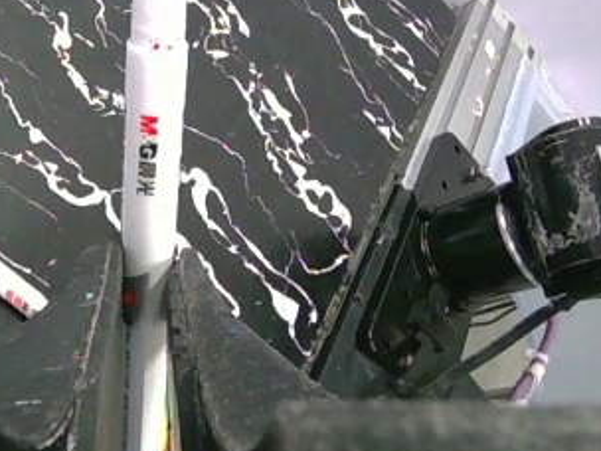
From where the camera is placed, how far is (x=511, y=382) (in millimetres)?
531

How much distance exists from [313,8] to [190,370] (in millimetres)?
448

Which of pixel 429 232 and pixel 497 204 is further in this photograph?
pixel 429 232

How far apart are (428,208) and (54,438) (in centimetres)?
45.1

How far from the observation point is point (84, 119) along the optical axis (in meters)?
0.347

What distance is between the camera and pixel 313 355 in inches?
16.04

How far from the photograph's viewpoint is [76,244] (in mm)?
324

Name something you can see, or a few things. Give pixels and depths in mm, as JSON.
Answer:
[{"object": "white pen", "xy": [151, 86], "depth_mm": 123}]

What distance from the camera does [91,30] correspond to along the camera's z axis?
0.367 meters

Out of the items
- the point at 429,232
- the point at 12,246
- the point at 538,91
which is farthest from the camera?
the point at 538,91

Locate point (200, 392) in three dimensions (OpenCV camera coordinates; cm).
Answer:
(-1.1, 1.7, 8.2)

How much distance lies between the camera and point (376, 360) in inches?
17.30

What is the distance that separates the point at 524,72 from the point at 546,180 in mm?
307

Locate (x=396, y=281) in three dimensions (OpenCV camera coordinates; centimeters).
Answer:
(5.2, 3.1, 46.2)

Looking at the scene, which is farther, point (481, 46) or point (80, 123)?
point (481, 46)

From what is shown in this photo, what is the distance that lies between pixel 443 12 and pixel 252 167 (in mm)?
295

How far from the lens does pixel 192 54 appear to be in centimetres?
41.3

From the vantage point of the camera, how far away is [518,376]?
0.538 m
